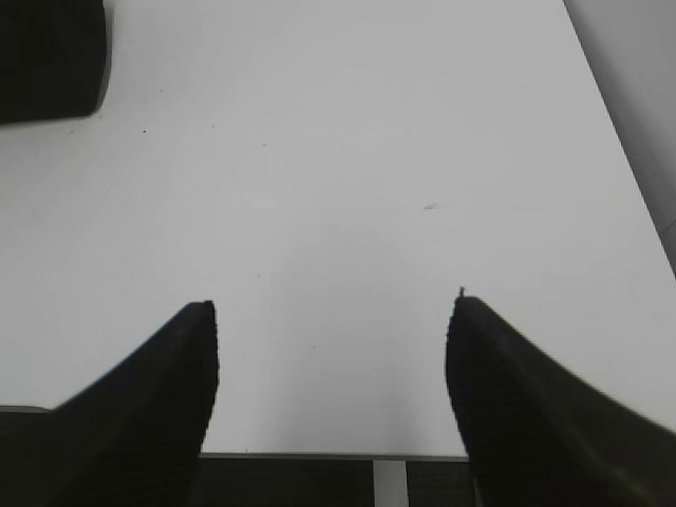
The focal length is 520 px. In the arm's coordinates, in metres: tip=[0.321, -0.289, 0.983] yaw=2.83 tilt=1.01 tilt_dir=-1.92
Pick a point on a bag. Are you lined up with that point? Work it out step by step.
Bag: at (53, 53)
Spot straight below the gripper: (310, 477)
Gap right in the image ≈ -0.185 m
Gap up in the image ≈ 0.268 m
Image right, in the arm's axes = (cos(yaw), sin(yaw)) = (cos(2.83), sin(2.83)) = (-0.952, 0.307)
Image up, in the arm's axes = (-sin(yaw), cos(yaw)) = (-0.307, -0.952)
Move = gap right × image right + gap up × image up = -0.185 × (-0.952, 0.307) + 0.268 × (-0.307, -0.952) = (0.094, -0.312) m
Goal = tip + move = (0.321, -0.289) + (0.094, -0.312) = (0.415, -0.601) m
Length of the move = √(0.094² + (-0.312)²) = 0.326 m
Lined up (within 0.02 m)? 0.326 ≥ 0.02, so no
